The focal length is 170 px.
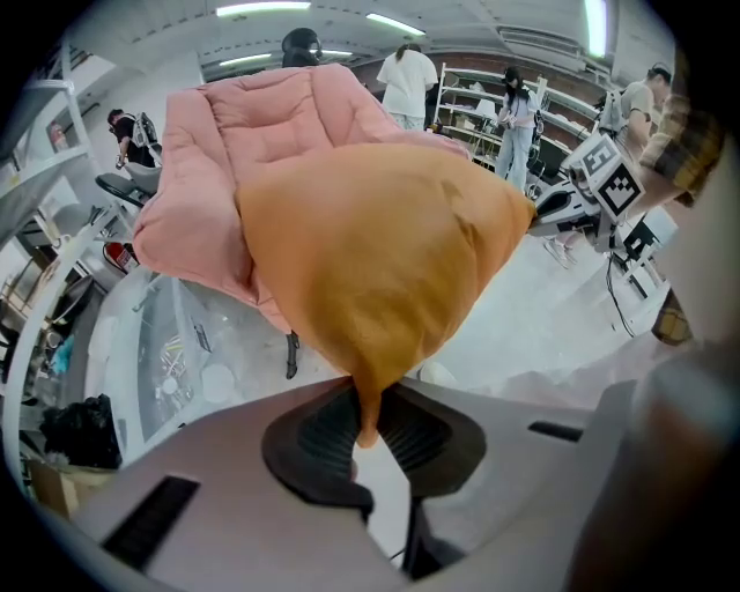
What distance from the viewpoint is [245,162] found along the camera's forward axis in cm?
39.1

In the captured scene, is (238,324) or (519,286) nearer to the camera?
(238,324)

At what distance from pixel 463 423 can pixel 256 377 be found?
73.4cm

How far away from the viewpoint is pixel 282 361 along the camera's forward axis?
1.989 feet

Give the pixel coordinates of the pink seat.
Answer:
(278, 127)

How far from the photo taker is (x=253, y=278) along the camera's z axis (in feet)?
0.781

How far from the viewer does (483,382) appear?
574mm

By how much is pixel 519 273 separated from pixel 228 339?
1.718m

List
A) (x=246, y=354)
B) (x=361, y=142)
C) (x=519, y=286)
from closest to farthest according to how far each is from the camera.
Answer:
(x=361, y=142)
(x=246, y=354)
(x=519, y=286)

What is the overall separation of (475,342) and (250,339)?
38.29 inches

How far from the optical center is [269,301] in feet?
0.804

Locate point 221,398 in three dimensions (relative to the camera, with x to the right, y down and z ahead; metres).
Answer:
(-0.548, 0.399, 0.480)

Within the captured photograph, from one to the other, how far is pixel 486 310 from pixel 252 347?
1092 millimetres

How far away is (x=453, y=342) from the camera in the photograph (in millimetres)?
677

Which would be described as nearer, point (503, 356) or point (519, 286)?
point (503, 356)

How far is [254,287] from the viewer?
9.25 inches

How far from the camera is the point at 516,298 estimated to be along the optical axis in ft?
2.729

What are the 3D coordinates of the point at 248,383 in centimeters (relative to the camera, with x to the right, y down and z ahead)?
(-44.9, 34.3, 53.7)
